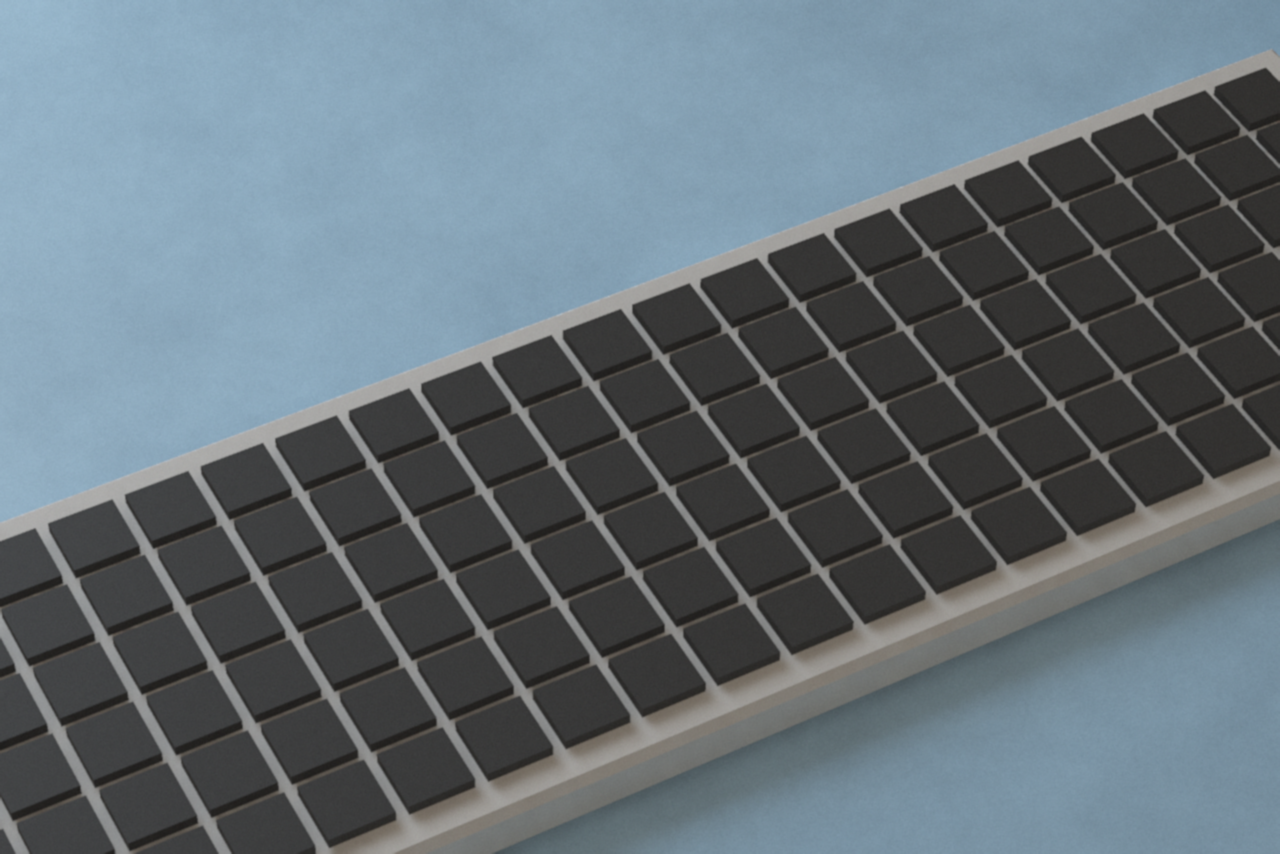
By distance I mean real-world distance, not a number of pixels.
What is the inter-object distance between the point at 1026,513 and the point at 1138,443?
0.117 feet

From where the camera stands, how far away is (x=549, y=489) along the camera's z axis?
0.846 metres

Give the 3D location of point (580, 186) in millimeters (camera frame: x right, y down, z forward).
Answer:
(-15, -62, 940)

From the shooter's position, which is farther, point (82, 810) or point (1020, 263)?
point (1020, 263)

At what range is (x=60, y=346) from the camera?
89.9 centimetres

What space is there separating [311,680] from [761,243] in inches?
6.91

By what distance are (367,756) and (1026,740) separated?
14.8 cm

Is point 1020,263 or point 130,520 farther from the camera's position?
point 1020,263

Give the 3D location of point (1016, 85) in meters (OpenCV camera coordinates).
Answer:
(0.100, -0.091, 0.968)

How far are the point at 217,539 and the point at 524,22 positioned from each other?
0.691 feet

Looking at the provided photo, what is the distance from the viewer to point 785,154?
94.9 centimetres

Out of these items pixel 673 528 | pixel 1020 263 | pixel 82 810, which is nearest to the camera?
pixel 82 810

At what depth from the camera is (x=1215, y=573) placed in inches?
33.63

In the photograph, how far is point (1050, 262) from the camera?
2.950 feet

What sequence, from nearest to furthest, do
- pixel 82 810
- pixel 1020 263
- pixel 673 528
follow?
1. pixel 82 810
2. pixel 673 528
3. pixel 1020 263

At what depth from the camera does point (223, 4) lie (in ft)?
3.235

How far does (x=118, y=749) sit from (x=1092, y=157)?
29.7 cm

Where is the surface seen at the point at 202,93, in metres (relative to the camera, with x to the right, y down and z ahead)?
(-0.115, -0.088, 0.962)

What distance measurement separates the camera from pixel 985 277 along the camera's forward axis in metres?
0.895

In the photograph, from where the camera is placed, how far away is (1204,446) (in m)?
0.858

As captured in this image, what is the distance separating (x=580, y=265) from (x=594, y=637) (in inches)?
5.35

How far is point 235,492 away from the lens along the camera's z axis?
844 millimetres
